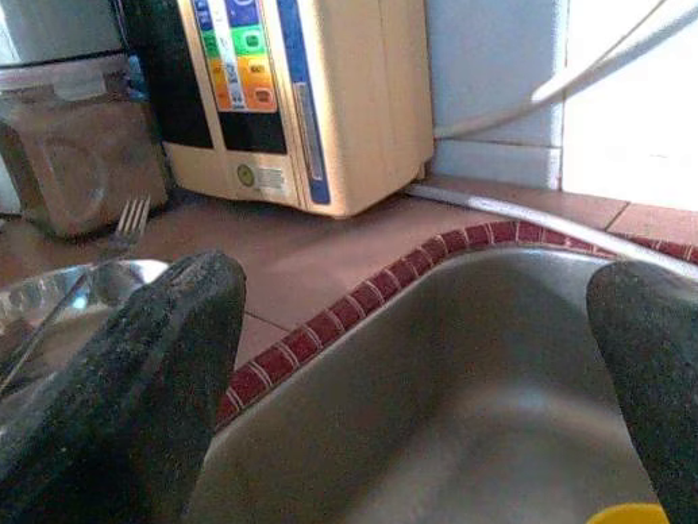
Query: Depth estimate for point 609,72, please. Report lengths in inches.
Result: Roughly 15.4 inches
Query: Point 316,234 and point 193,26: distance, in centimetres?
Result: Roughly 18.4 centimetres
